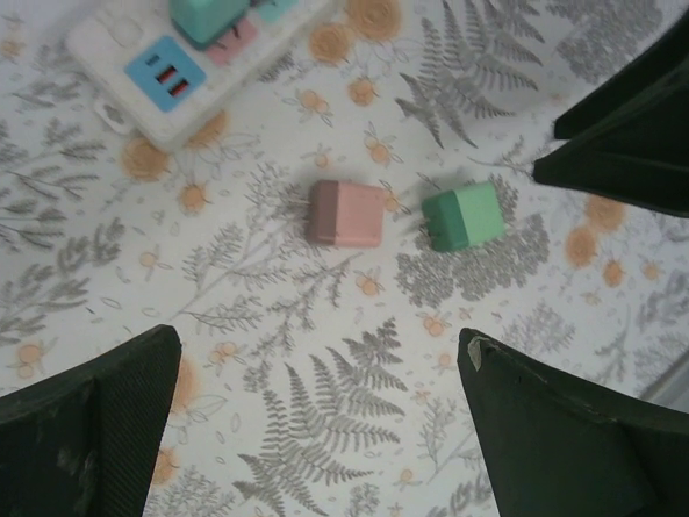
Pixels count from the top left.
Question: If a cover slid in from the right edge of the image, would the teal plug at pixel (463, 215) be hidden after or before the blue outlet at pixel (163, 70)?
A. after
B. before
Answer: B

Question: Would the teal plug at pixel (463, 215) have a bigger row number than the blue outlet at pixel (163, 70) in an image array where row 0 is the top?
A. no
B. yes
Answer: B

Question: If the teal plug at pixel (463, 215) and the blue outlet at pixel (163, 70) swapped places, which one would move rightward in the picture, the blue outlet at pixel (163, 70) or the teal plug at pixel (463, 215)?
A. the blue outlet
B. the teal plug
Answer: A

